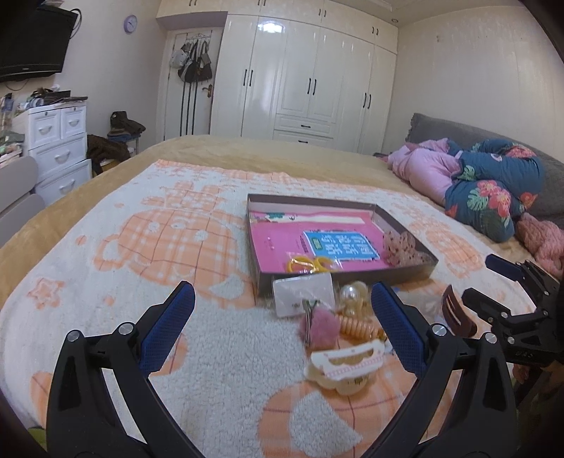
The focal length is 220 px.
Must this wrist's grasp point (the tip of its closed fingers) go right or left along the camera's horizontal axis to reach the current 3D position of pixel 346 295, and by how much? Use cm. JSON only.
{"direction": "right", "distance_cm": 7.0}

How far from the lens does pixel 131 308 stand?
177mm

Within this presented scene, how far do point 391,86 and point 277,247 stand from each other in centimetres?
322.7

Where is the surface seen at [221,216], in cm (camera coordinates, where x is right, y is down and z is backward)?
(-11.1, -1.5, -39.3)

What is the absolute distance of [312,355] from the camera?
0.499 feet

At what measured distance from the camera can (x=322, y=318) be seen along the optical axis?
0.598 ft

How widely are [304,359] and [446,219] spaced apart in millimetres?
708

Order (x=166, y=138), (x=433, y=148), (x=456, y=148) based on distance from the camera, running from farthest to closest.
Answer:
(x=166, y=138), (x=433, y=148), (x=456, y=148)

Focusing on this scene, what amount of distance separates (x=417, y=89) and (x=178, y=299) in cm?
298.6

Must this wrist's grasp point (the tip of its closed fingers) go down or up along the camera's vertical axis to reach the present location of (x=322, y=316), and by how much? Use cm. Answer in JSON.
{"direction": "down", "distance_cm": 4.9}

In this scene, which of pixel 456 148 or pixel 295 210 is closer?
pixel 295 210

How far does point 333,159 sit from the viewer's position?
1.226 metres

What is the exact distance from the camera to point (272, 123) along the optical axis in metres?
2.506

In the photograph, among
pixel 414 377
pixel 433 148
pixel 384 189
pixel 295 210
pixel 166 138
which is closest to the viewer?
pixel 414 377

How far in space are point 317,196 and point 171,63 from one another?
333.0 cm

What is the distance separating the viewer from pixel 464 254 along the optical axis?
39.3 cm

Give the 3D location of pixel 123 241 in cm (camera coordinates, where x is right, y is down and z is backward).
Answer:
(-24.4, 2.7, -27.0)

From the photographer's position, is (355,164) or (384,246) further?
(355,164)

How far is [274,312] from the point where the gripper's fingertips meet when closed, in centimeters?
10.9

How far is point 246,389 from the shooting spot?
0.136 m

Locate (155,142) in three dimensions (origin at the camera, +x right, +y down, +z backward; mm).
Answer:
(-1969, -1276, -2823)

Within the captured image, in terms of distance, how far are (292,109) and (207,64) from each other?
142.3cm

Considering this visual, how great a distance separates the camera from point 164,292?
0.211 metres

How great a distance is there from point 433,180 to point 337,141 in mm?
2093

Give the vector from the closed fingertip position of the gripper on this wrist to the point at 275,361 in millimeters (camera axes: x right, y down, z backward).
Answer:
(-5, 87, -33)

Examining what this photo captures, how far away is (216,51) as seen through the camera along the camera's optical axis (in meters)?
2.230

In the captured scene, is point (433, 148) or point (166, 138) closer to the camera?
point (433, 148)
